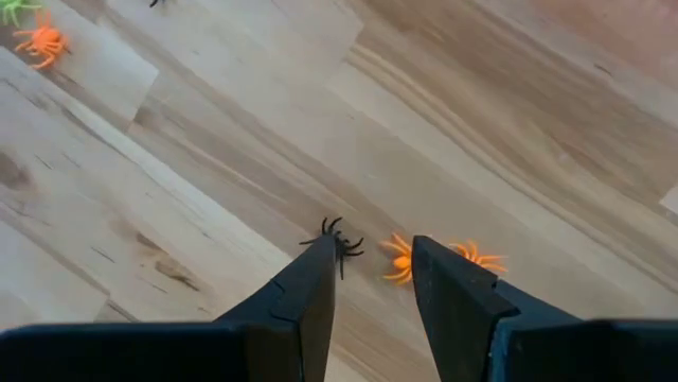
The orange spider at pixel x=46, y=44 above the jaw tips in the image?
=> yes
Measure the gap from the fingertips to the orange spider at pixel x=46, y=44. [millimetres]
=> 239
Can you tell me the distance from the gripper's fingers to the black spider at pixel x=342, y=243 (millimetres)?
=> 82
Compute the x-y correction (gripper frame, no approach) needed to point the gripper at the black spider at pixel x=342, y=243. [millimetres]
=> 13 to the left, then 37 down
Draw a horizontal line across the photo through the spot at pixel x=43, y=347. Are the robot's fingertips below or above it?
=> above
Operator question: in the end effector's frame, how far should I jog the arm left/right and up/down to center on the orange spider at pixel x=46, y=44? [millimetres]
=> 191 to the left, then 67 up
